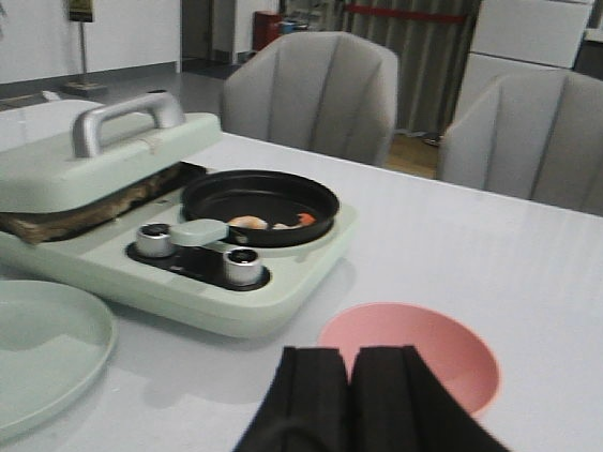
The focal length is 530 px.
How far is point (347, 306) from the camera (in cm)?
52.9
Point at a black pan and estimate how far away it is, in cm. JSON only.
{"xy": [274, 197], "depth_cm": 61.6}
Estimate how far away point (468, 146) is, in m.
1.230
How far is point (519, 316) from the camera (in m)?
0.556
